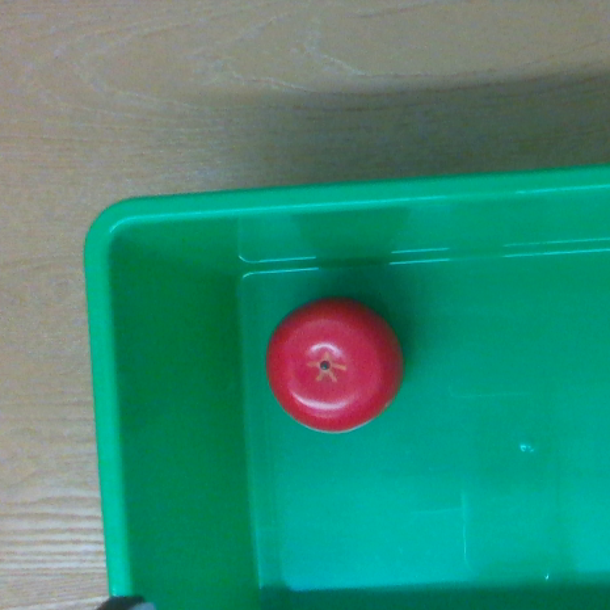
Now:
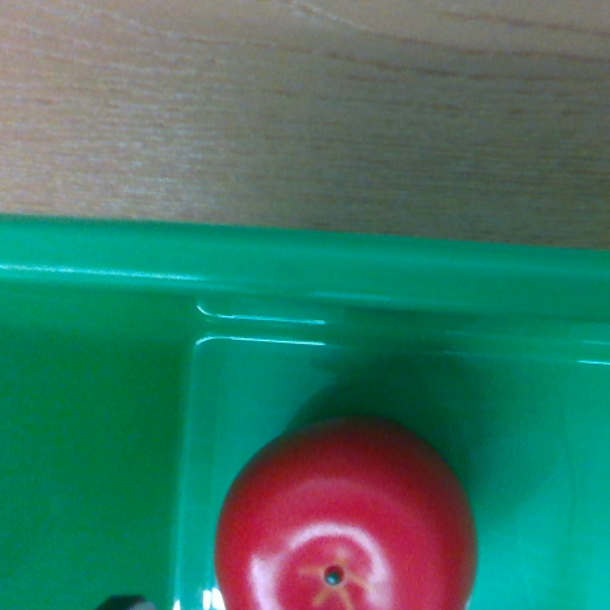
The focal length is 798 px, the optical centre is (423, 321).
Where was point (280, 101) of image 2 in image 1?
[271, 137]
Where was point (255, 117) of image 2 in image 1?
[259, 148]
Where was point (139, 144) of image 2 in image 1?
[197, 172]
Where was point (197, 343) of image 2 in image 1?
[242, 277]
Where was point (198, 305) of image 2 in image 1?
[239, 255]
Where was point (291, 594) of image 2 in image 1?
[304, 376]
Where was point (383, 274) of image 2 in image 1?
[316, 198]
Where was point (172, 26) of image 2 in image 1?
[207, 104]
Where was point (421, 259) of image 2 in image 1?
[331, 190]
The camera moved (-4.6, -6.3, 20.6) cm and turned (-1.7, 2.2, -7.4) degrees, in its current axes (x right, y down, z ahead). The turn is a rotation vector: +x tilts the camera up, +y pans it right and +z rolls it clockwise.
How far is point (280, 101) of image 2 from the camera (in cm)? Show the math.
Match in image 1: (271, 137)
Lens distortion: small
Corrected for the turn = (271, 137) rotated by (1.7, -2.2, 7.4) degrees = (265, 90)
Parallax in x = 265 − 280 = -15 px
Pixels from centre = 265 − 423 = -158 px
Depth = (focal length × move right − pixels from centre × move ahead) / parallax = (798 × (-4.6) − (-158) × 20.6) / (-15) = (-3670.8 − (-3254.8)) / (-15) = -416 / (-15) = 27.7 cm
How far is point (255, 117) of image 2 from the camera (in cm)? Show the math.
Match in image 1: (259, 148)
Lens distortion: small
Corrected for the turn = (259, 148) rotated by (1.7, -2.2, 7.4) degrees = (251, 100)
Parallax in y = 100 − 117 = -17 px
Pixels from centre = 100 − 321 = -221 px
Depth = (focal length × move down − pixels from centre × move ahead) / parallax = (798 × (-6.3) − (-221) × 20.6) / (-17) = (-5027.4 − (-4552.6)) / (-17) = -474.8 / (-17) = 27.9 cm
